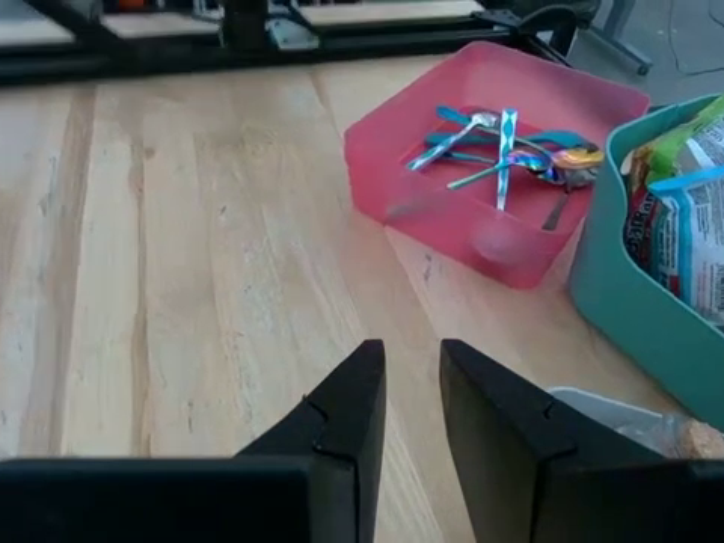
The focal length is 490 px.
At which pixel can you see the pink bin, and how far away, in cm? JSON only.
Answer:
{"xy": [483, 166], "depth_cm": 47.4}

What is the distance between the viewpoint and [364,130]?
1.323 ft

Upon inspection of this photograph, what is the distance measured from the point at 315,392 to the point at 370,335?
0.846 feet

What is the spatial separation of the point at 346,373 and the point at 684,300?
0.309m

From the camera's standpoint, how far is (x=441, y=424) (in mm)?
293

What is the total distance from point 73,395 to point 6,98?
1.259ft

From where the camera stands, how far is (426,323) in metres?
0.344

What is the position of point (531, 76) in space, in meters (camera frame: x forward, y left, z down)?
(0.489, -0.170, -0.196)

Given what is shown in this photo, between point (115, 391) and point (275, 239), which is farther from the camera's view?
point (275, 239)

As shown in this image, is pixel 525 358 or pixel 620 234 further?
pixel 525 358

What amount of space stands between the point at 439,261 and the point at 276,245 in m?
0.129

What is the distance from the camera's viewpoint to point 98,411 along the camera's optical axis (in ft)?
0.932

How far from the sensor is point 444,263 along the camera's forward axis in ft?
1.263

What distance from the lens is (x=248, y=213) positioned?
1.342 ft

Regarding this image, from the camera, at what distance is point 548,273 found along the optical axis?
0.384 m

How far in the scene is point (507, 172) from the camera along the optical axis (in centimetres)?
43.9

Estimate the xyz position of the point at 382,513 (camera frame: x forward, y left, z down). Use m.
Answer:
(0.256, -0.011, 0.127)

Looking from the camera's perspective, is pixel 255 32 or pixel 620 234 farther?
pixel 255 32
